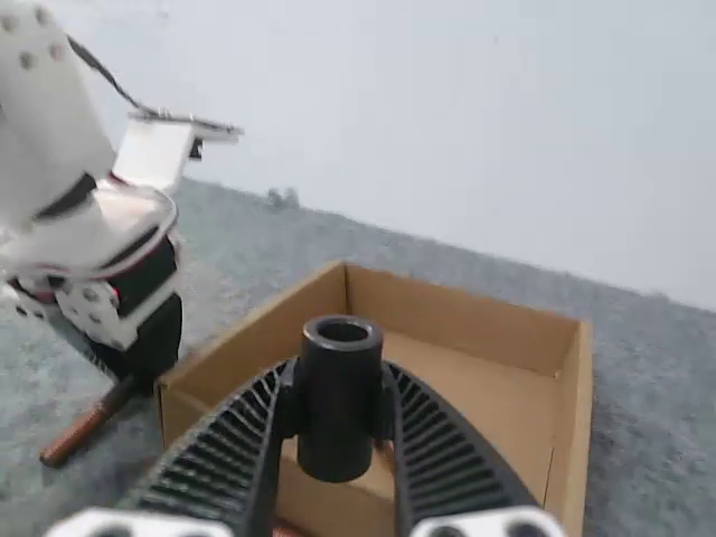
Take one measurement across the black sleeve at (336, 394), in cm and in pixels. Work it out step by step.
Physical size ≈ 3.9 cm
Edge pixels: (335, 482), (337, 315)
Size in the image = √((337 − 335)² + (482 − 315)²) = 167 px
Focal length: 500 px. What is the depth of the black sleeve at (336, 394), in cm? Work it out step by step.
Depth = focal length × physical size / size in the image = 500 × 3.9 / 167 = 11.7 cm
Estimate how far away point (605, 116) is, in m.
0.379
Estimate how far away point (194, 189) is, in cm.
57.4
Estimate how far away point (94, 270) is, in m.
0.173
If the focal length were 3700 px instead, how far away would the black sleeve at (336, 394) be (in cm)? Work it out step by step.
Depth = focal length × physical size / size in the image = 3700 × 3.9 / 167 = 86.4 cm
